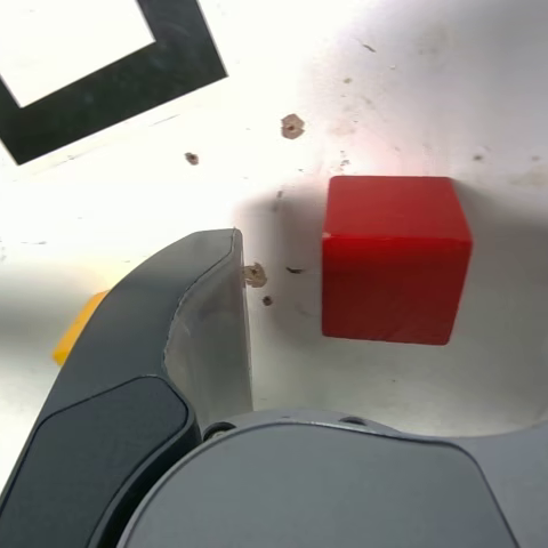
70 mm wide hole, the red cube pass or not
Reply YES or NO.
YES.
